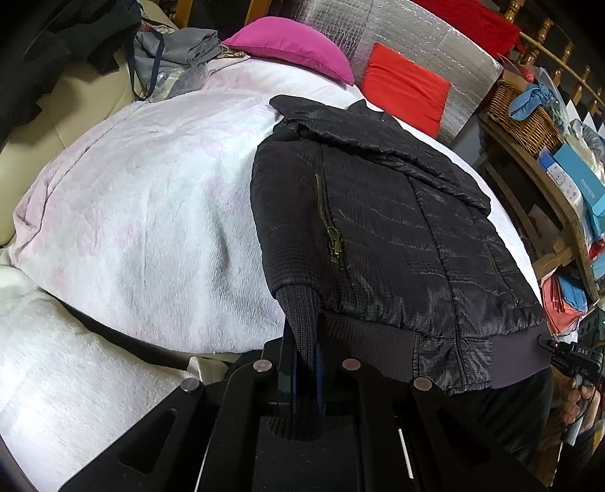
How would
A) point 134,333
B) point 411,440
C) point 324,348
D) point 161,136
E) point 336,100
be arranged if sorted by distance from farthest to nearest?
point 336,100 > point 161,136 > point 134,333 > point 324,348 > point 411,440

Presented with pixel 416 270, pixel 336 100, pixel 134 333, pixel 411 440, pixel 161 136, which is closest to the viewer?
pixel 411 440

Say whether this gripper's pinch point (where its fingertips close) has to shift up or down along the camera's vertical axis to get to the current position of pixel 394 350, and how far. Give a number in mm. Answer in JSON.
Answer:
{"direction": "down", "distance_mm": 39}

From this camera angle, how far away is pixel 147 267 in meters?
0.183

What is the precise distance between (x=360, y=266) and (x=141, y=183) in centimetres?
27.2

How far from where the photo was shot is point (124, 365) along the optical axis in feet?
0.441

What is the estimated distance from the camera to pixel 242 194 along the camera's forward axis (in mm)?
254

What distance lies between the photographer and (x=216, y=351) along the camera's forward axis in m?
0.167

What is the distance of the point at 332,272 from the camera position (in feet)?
0.614

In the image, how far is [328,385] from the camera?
2.84 inches

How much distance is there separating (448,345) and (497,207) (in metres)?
0.667

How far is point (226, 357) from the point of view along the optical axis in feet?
0.550

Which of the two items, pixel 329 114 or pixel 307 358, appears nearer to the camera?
pixel 307 358

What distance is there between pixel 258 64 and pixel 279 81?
0.088 metres

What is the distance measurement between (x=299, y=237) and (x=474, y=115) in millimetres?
1286

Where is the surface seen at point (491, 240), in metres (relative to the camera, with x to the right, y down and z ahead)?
(0.360, -0.037, 0.335)

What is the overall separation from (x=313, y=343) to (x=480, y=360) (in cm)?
22.9

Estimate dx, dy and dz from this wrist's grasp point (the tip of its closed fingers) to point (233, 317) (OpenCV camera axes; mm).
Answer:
(-57, 13, 52)

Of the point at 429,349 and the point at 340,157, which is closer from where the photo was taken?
the point at 429,349

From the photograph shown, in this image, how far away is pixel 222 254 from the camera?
0.684ft

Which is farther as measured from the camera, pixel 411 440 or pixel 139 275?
pixel 139 275

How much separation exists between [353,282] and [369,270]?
0.024m

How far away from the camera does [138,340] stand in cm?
15.6

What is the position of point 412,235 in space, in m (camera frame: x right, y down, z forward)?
(0.130, -0.028, 0.254)

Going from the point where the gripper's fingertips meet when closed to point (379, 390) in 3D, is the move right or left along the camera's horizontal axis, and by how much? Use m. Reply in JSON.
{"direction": "right", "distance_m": 0.025}

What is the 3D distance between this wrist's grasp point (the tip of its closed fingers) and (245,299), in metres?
0.080

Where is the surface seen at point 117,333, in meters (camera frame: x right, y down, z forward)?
(-0.167, 0.067, 0.152)
